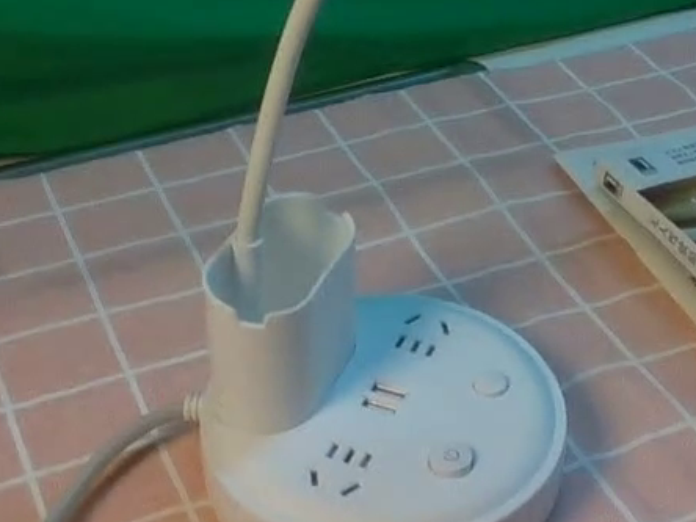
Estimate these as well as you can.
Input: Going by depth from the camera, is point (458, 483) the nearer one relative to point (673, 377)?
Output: yes
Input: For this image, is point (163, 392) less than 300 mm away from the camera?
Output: no
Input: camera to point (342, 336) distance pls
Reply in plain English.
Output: Point (342, 336) is at a depth of 507 mm.
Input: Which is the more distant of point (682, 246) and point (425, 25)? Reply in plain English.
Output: Looking at point (682, 246) and point (425, 25), the one further back is point (425, 25).
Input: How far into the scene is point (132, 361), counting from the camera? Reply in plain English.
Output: The z-distance from the camera to point (132, 361) is 579 mm.
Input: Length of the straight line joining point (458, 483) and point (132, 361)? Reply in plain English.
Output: In the real scene, point (458, 483) and point (132, 361) are separated by 163 mm, point to point.
